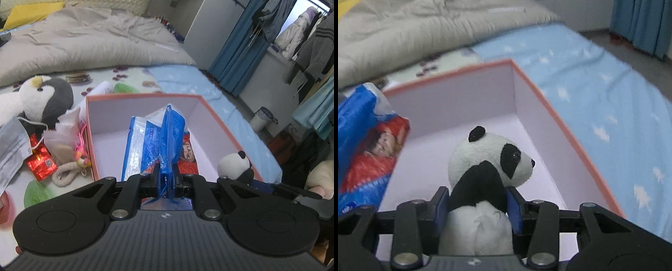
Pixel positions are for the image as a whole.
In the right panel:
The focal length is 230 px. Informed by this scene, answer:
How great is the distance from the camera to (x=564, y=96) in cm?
48.6

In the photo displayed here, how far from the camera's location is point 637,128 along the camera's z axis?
41.1 cm

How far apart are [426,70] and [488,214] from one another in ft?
1.889

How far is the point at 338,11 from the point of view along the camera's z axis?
1.217 meters

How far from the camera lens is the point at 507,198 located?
0.124 meters

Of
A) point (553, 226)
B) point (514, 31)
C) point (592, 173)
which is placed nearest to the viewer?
point (553, 226)

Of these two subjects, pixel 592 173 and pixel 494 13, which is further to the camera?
pixel 494 13

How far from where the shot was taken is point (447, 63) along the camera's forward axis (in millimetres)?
614

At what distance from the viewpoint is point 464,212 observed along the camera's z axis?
11.0cm

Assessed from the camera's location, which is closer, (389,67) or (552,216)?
(552,216)

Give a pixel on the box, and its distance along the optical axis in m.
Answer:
(538, 105), 0.315 m

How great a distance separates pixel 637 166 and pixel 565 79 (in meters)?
0.270

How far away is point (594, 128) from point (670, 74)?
182.2cm

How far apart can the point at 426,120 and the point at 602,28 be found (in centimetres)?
218.2

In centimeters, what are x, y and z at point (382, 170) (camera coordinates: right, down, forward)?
(-10.0, 2.9, 17.1)

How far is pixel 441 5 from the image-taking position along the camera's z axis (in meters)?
0.831

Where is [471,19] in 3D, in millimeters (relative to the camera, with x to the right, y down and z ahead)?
(-102, -385, 703)

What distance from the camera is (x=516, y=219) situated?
3.93 inches
